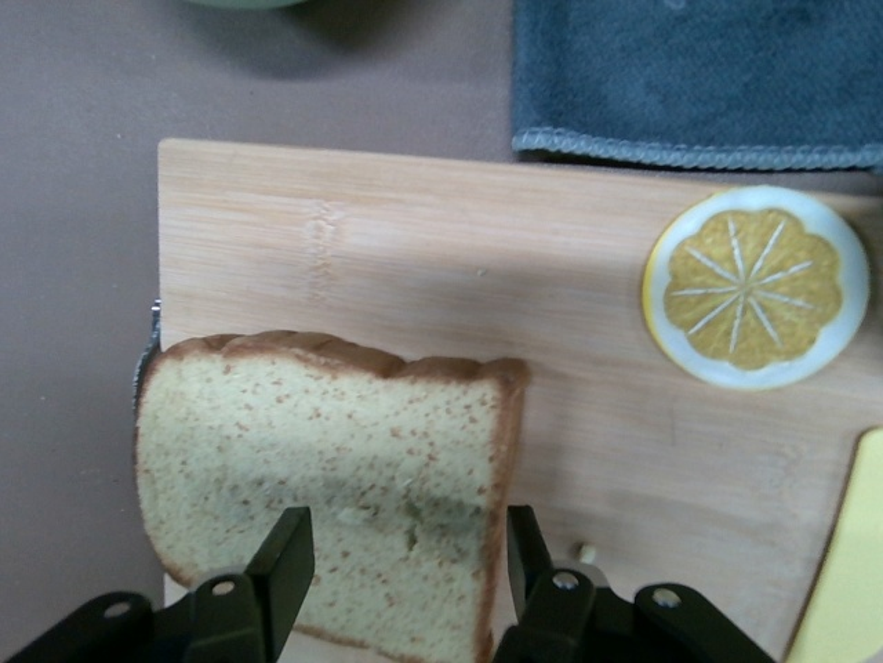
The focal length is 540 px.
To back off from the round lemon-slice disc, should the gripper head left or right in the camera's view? left
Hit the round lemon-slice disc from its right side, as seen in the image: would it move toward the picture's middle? yes
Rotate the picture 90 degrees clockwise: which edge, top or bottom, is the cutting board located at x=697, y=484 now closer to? bottom
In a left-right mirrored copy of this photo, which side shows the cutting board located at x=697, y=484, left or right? left
